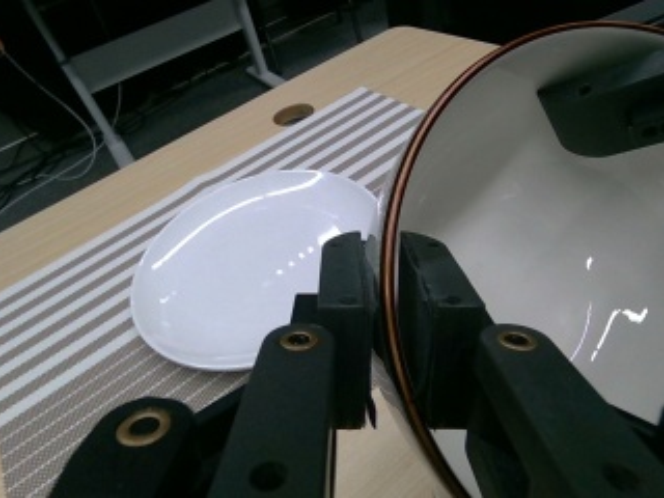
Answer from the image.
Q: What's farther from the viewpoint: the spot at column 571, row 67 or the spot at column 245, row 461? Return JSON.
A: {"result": "spot at column 571, row 67"}
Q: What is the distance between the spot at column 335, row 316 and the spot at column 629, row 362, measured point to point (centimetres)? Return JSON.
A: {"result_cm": 10.8}
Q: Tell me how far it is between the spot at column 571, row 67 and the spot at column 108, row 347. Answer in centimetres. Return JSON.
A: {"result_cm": 33.9}
